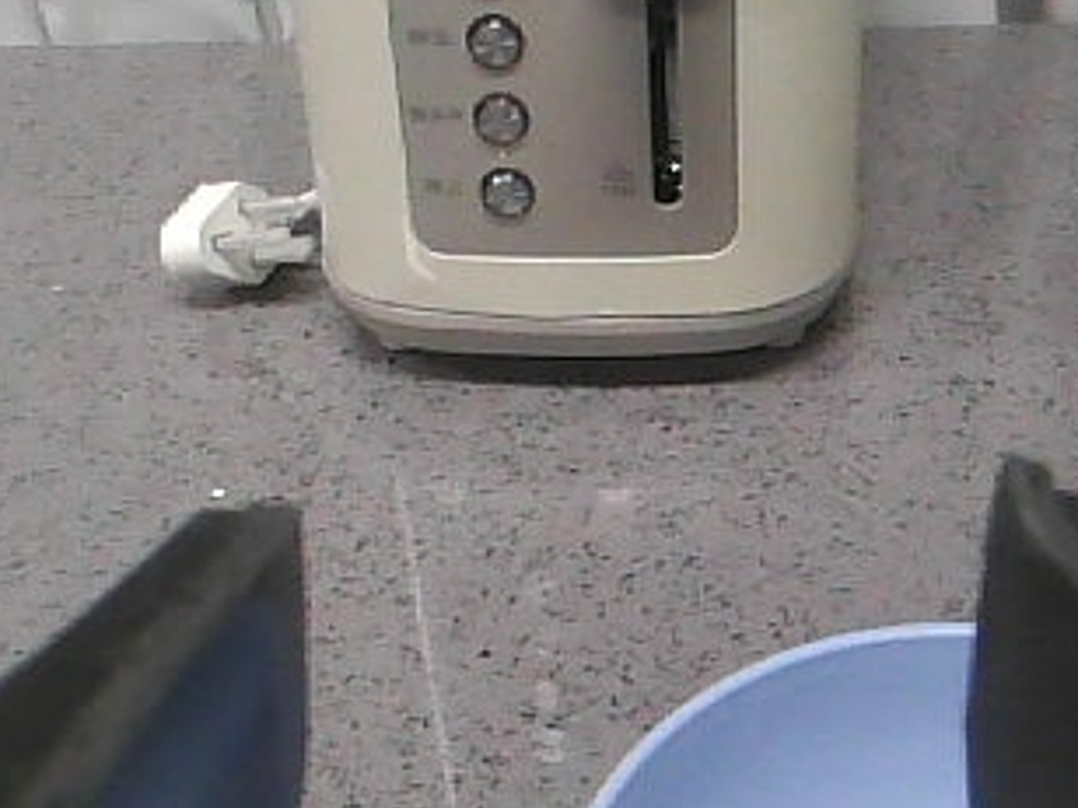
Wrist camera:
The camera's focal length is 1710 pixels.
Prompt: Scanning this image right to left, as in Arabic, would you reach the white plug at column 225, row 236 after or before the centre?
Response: After.

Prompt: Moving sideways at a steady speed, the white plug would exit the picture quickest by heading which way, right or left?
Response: Left.

